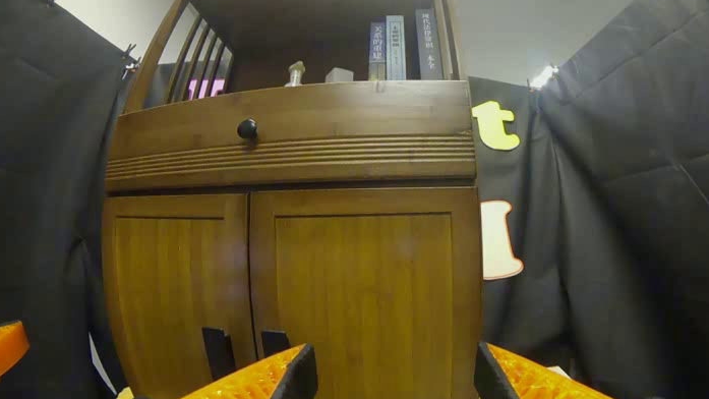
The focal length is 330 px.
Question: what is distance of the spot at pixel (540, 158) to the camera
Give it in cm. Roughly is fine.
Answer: 122 centimetres.

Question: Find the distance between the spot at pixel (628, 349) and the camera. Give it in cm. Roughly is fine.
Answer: 64 centimetres.

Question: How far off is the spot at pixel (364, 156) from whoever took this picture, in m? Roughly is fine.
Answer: 0.40 metres.

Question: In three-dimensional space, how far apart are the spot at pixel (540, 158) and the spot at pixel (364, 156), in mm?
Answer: 1130 millimetres.

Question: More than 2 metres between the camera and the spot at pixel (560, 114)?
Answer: No.

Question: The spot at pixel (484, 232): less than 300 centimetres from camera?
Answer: Yes.

